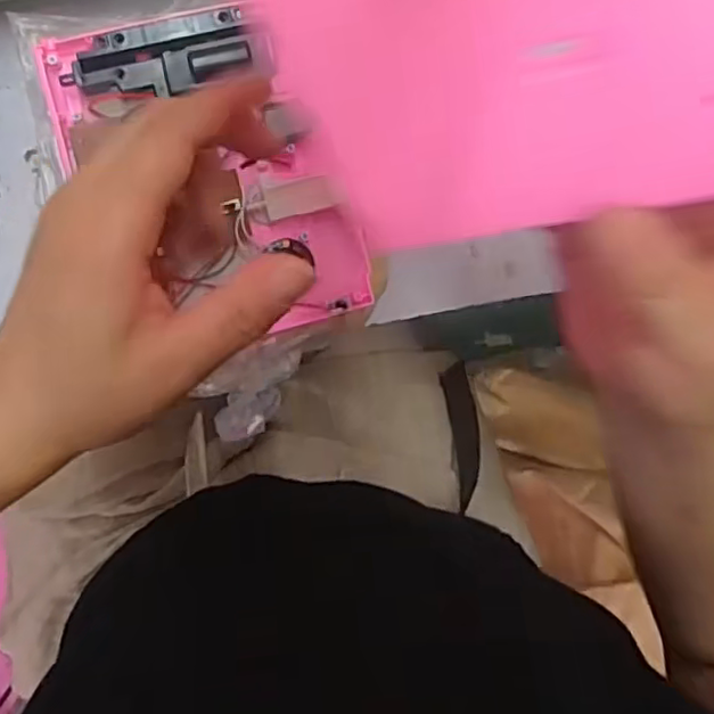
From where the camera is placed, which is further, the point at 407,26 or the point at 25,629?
the point at 25,629

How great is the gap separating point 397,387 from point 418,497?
2.83 inches

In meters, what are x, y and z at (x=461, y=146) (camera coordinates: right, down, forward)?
(0.029, -0.058, 0.183)

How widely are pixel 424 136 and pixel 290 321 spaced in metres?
0.179

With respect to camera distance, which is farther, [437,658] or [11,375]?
[437,658]

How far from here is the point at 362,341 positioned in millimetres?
489

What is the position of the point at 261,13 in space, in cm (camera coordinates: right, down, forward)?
(-2.3, -8.4, 15.3)

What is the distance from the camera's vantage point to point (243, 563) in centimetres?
54.2

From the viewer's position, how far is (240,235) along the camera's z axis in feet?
1.061

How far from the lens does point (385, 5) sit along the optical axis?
147 mm

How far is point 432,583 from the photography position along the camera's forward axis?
587 mm

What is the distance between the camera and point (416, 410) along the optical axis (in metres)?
0.503

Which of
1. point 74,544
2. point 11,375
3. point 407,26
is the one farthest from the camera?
point 74,544

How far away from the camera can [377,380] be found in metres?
0.493

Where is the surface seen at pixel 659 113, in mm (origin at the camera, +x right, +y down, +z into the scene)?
(74, -61, 168)

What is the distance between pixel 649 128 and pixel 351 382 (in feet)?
1.081

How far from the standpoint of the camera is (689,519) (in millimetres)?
314

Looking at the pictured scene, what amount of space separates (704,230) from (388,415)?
0.297 m

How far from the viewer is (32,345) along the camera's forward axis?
0.216 m

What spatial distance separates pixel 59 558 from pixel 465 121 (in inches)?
15.65

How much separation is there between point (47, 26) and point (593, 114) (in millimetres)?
258

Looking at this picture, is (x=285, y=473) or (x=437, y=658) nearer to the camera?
(x=285, y=473)

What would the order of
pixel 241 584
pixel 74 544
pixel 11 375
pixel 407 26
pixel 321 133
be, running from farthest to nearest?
pixel 241 584 → pixel 74 544 → pixel 11 375 → pixel 321 133 → pixel 407 26
